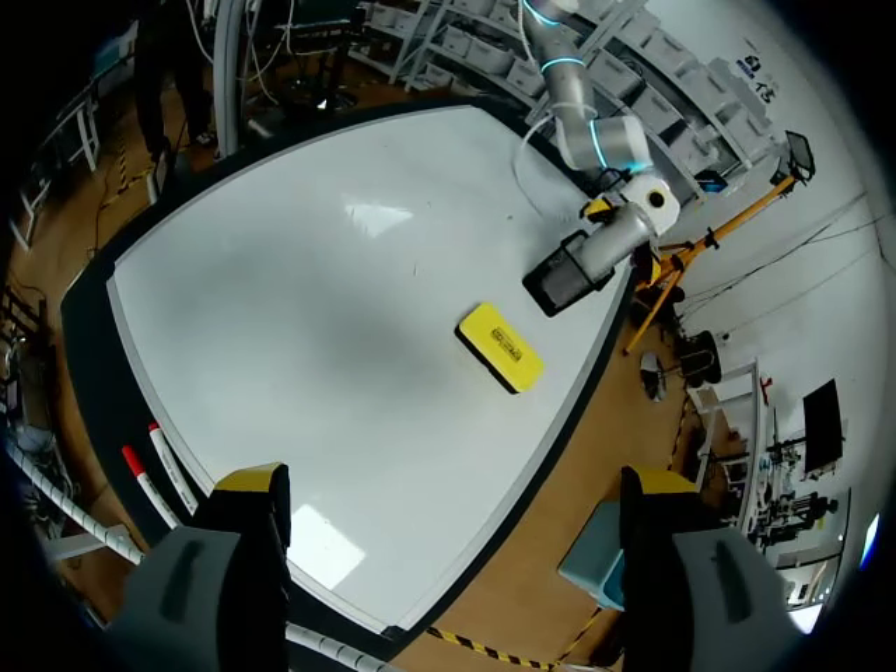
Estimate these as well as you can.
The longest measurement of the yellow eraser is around 10.9 cm.
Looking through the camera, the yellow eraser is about 33.1 cm away.
